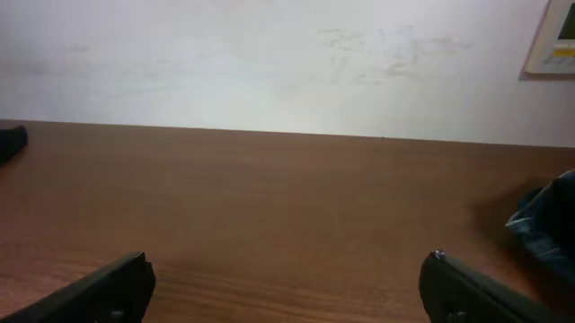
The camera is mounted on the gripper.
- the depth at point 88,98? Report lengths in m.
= 0.671
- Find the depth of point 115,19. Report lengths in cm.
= 57.5
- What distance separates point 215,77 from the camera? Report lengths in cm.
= 59.9
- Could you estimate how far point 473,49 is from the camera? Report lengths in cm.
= 50.3
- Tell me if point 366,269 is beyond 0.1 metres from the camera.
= Yes
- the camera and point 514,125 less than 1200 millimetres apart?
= Yes
